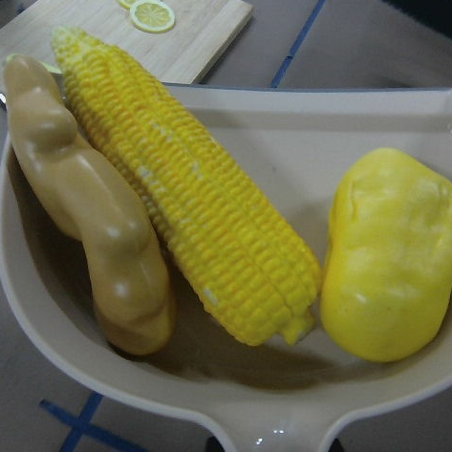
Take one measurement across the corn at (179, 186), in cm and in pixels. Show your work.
True size ≈ 17.8 cm
Edges: (54, 37), (304, 334)
Size in pixels = √((304 - 54)² + (334 - 37)²) = 388 px
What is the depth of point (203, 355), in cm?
19.3
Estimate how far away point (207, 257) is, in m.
0.173
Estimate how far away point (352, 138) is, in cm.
23.5
